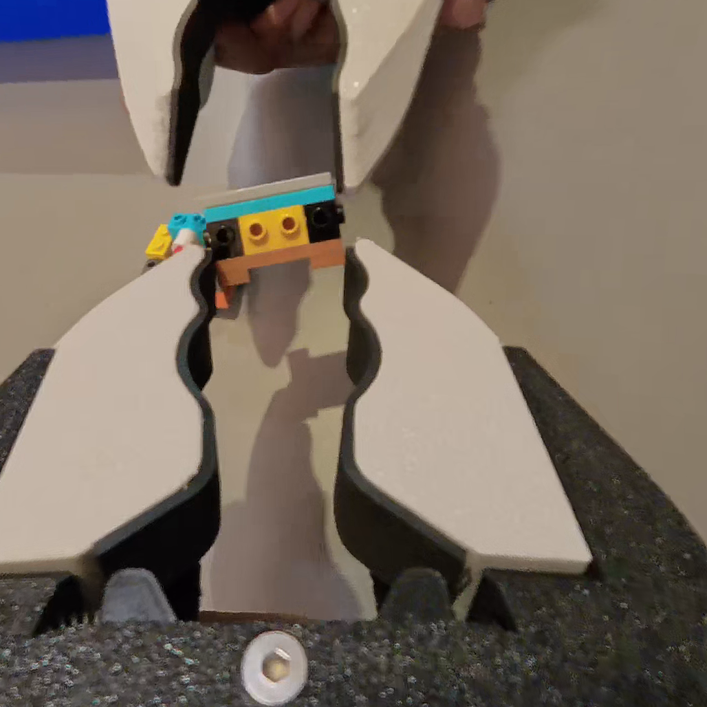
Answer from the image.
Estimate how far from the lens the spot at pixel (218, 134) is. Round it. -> 9 in
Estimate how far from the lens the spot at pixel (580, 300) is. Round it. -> 8 in
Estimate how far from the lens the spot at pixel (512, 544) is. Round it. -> 3 in
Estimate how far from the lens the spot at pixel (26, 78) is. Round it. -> 10 in
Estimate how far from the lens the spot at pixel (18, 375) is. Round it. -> 3 in
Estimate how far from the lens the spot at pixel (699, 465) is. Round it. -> 7 in
